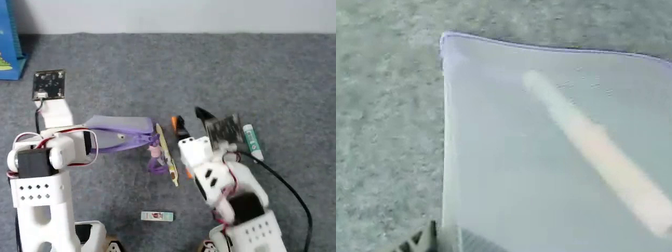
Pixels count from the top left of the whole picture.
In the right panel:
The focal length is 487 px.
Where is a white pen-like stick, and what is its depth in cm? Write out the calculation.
Location: (602, 156)
Opposite edges: (588, 163), (612, 141)
Size in pixels = sqrt((612 - 588)^2 + (163 - 141)^2) = 33 px
Physical size: about 1.8 cm
Depth = focal length * physical size / size in pixels = 487 * 1.8 / 33 = 26.6 cm
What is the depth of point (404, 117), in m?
0.273
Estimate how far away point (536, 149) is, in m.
0.254
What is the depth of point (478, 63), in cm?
27.2
